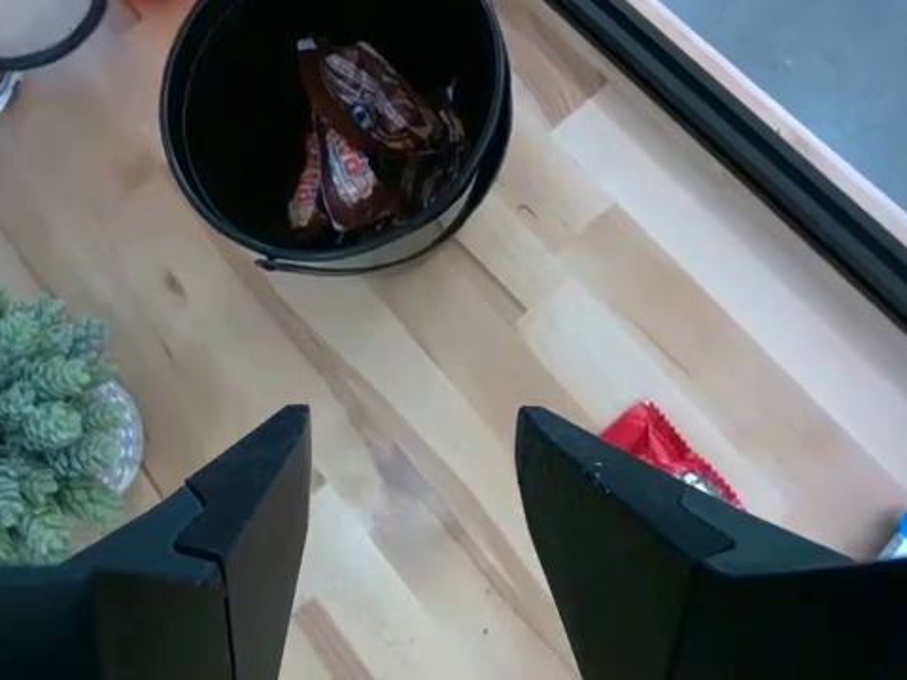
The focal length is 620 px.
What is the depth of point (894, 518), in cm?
28.3
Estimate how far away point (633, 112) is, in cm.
33.4
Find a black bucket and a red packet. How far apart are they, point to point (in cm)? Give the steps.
Black bucket: at (233, 101), depth: about 30.0 cm
Red packet: at (641, 433), depth: about 30.8 cm
Gap in the image plane: about 26.1 cm
Depth gap = 30.8 - 30.0 = 0.8 cm
Distance = sqrt(gap in the image plane^2 + depth gap^2) = sqrt(26.1^2 + 0.8^2) = 26.1 cm
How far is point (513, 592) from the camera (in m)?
0.31
